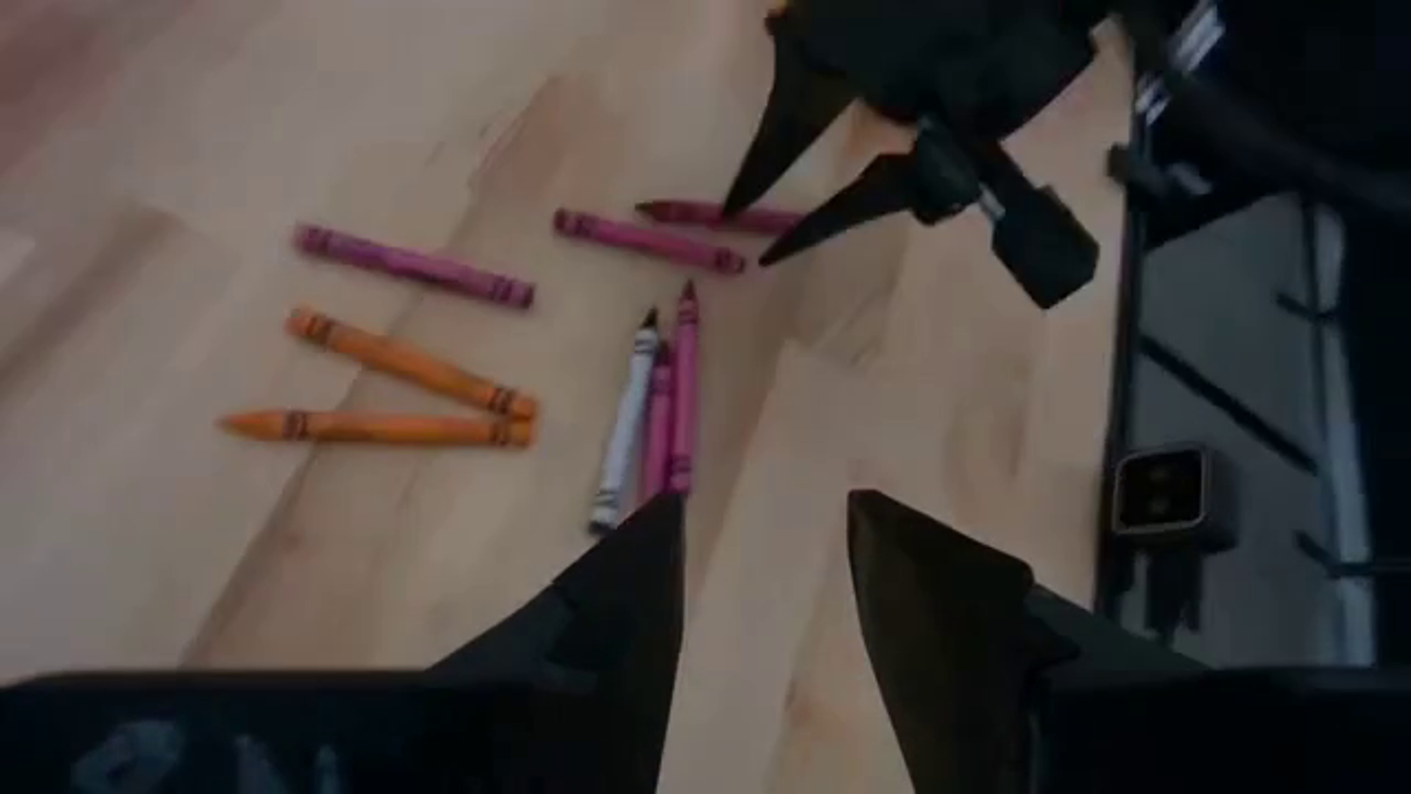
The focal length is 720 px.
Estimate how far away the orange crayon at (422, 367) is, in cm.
22.8
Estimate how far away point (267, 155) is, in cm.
24.4
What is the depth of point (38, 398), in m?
0.198
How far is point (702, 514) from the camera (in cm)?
27.2
